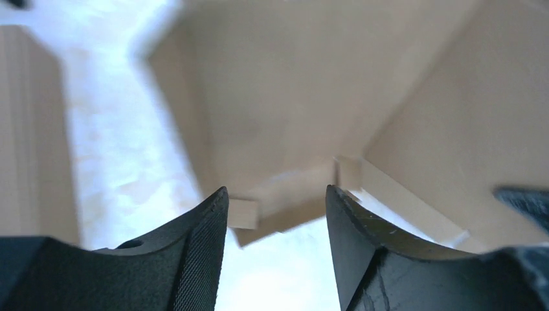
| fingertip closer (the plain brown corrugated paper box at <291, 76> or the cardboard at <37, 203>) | plain brown corrugated paper box |
